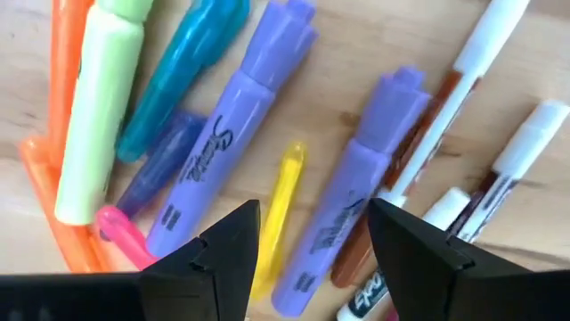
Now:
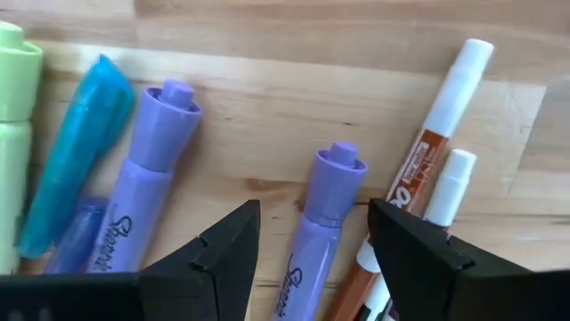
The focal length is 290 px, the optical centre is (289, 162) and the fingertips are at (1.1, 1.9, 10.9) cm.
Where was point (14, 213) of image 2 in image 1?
[119, 115]
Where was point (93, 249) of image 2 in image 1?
[189, 160]
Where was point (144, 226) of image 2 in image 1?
[238, 146]
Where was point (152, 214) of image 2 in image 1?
[248, 134]
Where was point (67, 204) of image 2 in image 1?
[167, 113]
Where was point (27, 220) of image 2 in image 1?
[127, 125]
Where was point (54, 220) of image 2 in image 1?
[153, 128]
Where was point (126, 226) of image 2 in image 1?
[227, 141]
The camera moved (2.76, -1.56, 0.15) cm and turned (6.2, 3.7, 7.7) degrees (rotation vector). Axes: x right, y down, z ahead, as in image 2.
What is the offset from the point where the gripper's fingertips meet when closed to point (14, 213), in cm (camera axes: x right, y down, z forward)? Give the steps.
In image 1: (119, 115)
Lens distortion: small
Without the rotation = (119, 115) rotated by (-6.2, -3.7, -7.7) degrees = (91, 171)
Parallax in x = 91 - 14 = 77 px
Pixels from centre = 91 - 289 = -198 px
Depth = (focal length × move right - pixels from centre × move ahead) / parallax = (290 × 2.76 - (-198) × 0.15) / 77 = (800.4 - (-29.7)) / 77 = 830.1 / 77 = 10.8 cm
Right of the camera ≈ -10.4 cm
Down from the camera ≈ 1.9 cm
Offset = (right, down, depth) - fingertips = (-10.4, 1.9, 10.8) - (1.1, 1.9, 10.9) = (-11.5, 0.0, -0.1) cm
Between the fingers? no
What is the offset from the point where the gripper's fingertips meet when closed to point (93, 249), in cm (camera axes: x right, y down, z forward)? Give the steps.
In image 1: (189, 160)
Lens distortion: small
Without the rotation = (189, 160) rotated by (-6.2, -3.7, -7.7) degrees = (170, 207)
Parallax in x = 170 - 93 = 77 px
Pixels from centre = 170 - 289 = -119 px
Depth = (focal length × move right - pixels from centre × move ahead) / parallax = (290 × 2.76 - (-119) × 0.15) / 77 = (800.4 - (-17.85)) / 77 = 818.25 / 77 = 10.6 cm
Right of the camera = (x - centre x) × depth / focal length = (93 - 289) × 10.6 / 290 = -7.2 cm
Down from the camera = (y - centre y) × depth / focal length = (249 - 162) × 10.6 / 290 = 3.2 cm
Offset = (right, down, depth) - fingertips = (-7.2, 3.2, 10.6) - (1.1, 1.9, 10.9) = (-8.3, 1.3, -0.3) cm
Between the fingers? no
